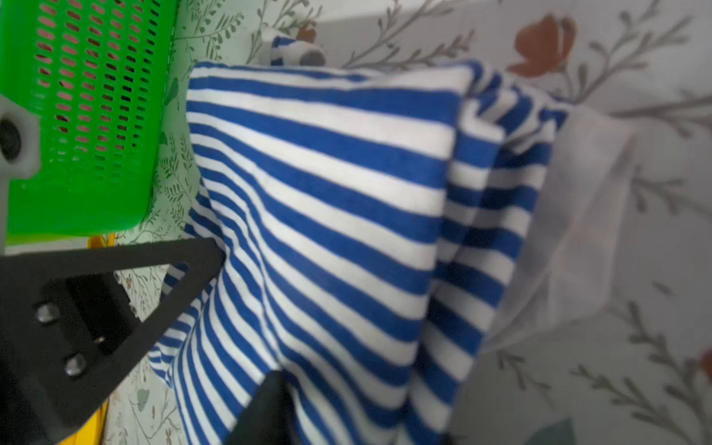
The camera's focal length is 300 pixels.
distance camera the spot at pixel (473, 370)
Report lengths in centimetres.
It's about 9.1 cm away.
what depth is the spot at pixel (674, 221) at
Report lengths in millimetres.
That's 69 mm.
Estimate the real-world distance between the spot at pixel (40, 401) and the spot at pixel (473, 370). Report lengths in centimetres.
13.8 cm or so.
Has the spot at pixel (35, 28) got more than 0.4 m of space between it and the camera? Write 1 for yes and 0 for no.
0
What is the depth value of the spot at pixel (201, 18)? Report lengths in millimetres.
Looks like 223 mm.
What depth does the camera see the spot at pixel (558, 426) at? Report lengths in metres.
The camera is 0.078 m from the spot at pixel (558, 426).
